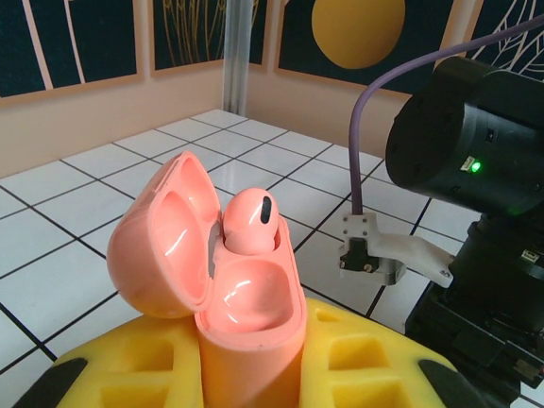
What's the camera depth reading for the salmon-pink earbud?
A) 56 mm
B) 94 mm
B)

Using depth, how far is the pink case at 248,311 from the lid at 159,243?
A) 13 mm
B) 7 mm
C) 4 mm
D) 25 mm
D)

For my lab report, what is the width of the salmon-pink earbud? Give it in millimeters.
15 mm.

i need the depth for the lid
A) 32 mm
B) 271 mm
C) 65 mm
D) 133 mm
C)

